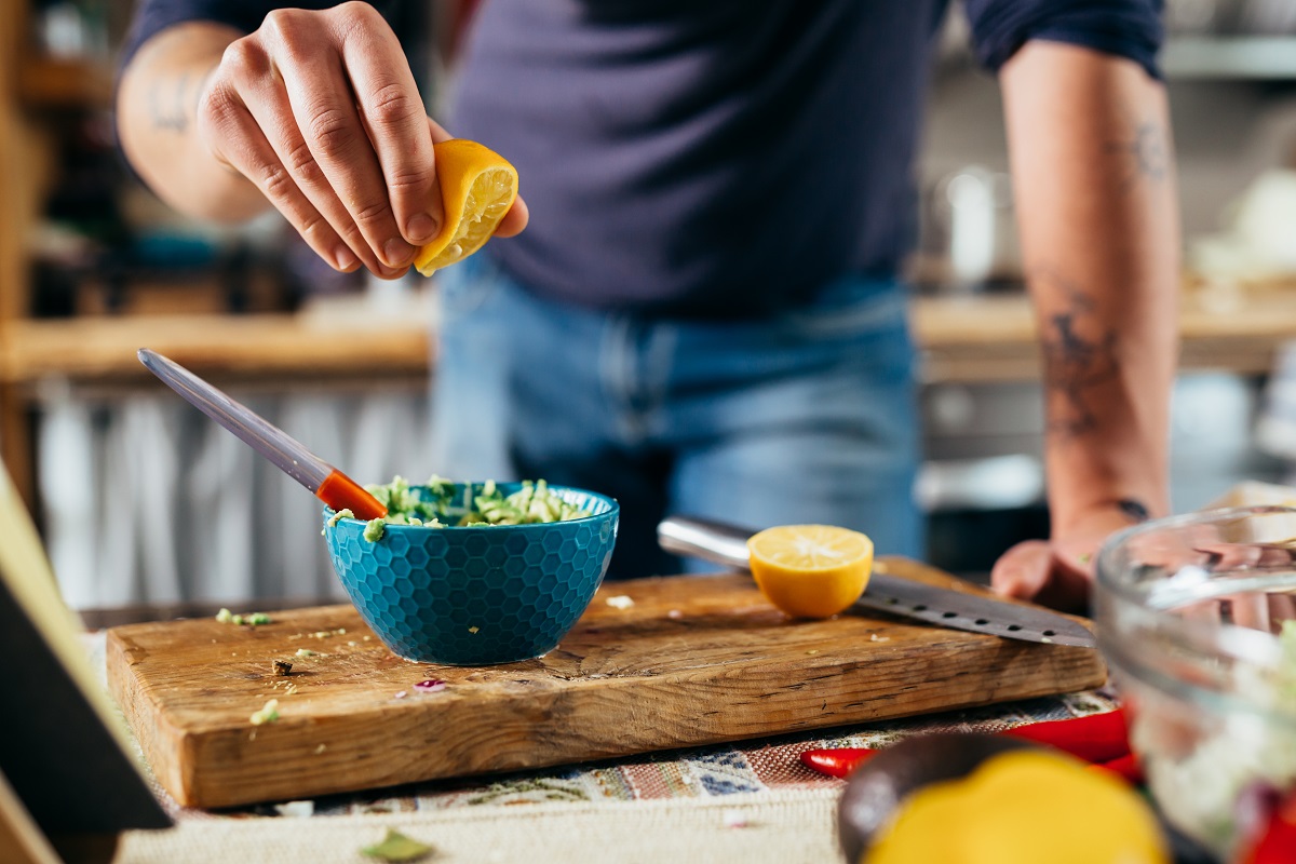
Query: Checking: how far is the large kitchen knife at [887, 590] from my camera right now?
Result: Roughly 99.7 centimetres from the viewpoint.
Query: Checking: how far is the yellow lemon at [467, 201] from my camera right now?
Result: Roughly 87.7 centimetres from the viewpoint.
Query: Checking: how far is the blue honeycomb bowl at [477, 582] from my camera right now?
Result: Roughly 86.2 centimetres from the viewpoint.
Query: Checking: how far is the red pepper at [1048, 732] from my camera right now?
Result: Roughly 81.5 centimetres from the viewpoint.
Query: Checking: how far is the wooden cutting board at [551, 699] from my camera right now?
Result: Roughly 84.4 centimetres from the viewpoint.
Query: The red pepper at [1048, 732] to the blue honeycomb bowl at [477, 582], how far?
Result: It comes to 26.6 centimetres.
